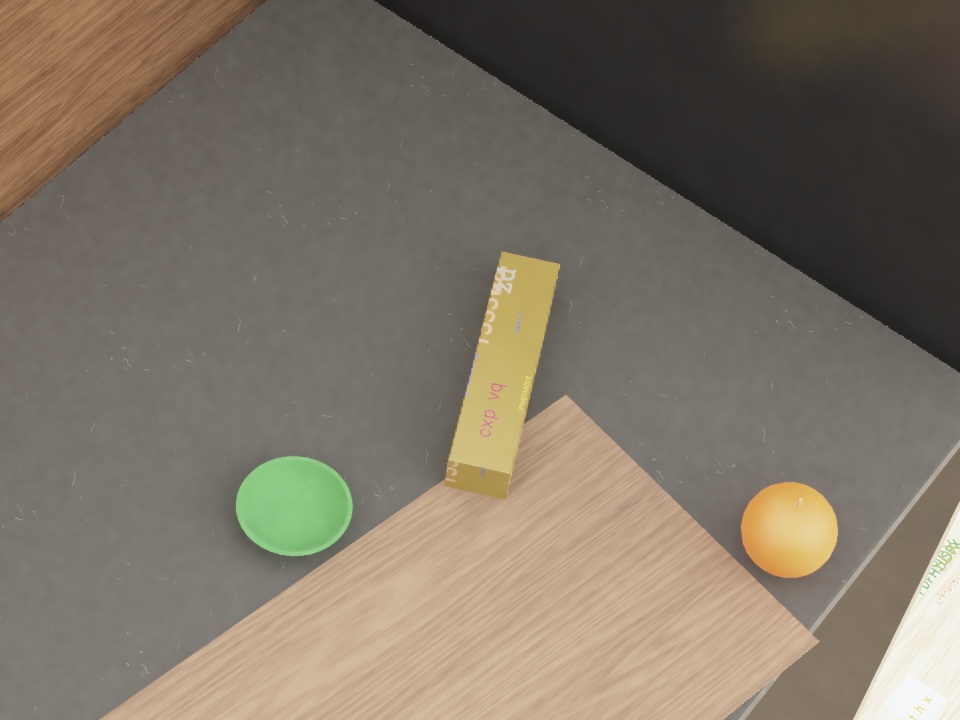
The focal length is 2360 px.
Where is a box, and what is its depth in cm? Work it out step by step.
Position in the image: (502, 376)
Endpoints: (472, 368), (532, 382)
Apparent span = sqrt((532 - 472)^2 + (382 - 368)^2) = 62 px
Physical span ≈ 4.5 cm
Depth = focal length * physical span / apparent span = 2360 * 4.5 / 62 = 171.3 cm
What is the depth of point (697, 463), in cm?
171.6
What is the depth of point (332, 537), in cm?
163.6
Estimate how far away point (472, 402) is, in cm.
168.4
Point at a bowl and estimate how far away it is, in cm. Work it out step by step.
Position in the image: (294, 506)
Endpoints: (236, 506), (351, 506)
Apparent span = 351 - 236 = 115 px
Physical span ≈ 8.0 cm
Depth = focal length * physical span / apparent span = 2360 * 8.0 / 115 = 164.2 cm
